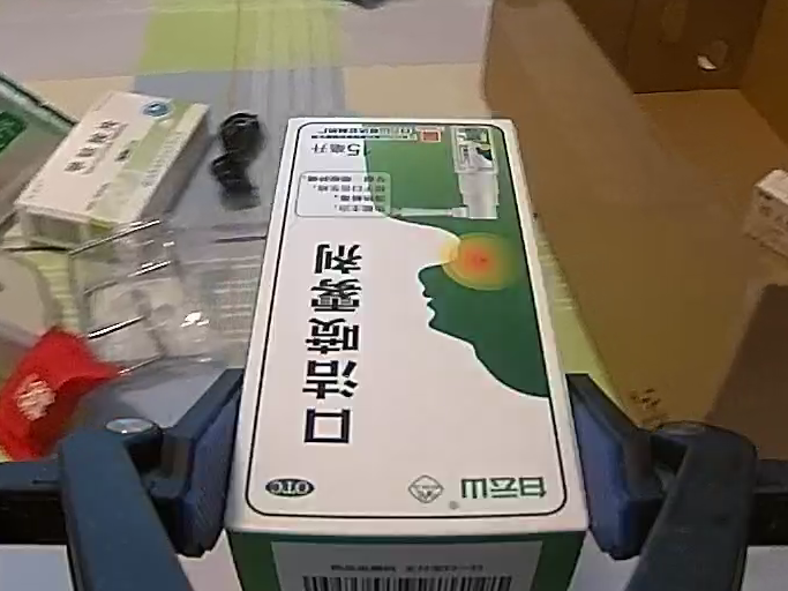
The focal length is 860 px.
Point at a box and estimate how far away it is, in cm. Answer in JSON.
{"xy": [404, 438], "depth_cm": 13.2}
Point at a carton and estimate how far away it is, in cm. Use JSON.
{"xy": [660, 68], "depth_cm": 60.9}
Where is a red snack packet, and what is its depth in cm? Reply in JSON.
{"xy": [58, 371], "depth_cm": 33.3}
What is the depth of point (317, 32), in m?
0.66
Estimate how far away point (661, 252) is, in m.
0.34
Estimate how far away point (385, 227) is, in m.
0.17
